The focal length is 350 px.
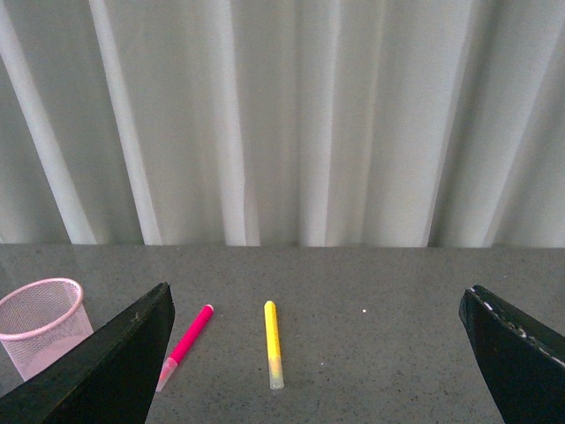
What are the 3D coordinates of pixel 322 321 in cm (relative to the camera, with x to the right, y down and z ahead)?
(5.4, 14.3, 47.8)

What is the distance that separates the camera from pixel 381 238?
671mm

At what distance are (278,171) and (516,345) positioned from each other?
555 millimetres

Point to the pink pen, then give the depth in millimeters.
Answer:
[184, 346], 436 millimeters

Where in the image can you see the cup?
(40, 323)

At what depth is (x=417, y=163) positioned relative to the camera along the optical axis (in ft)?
1.87

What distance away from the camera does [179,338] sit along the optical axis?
1.492ft

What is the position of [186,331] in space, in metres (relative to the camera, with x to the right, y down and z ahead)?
(-0.126, 0.151, 0.458)

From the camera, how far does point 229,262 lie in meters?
0.60

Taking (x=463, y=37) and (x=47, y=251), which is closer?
(x=463, y=37)

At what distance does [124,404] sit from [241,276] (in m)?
0.50

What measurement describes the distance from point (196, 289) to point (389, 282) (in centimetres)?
30.2

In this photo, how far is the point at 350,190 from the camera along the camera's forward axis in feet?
2.02

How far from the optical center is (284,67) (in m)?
0.54

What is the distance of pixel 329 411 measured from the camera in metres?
0.37

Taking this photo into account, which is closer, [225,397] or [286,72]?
[225,397]

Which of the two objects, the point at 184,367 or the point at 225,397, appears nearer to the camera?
the point at 225,397

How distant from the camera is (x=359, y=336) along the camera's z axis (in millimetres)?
454

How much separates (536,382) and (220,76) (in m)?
0.51
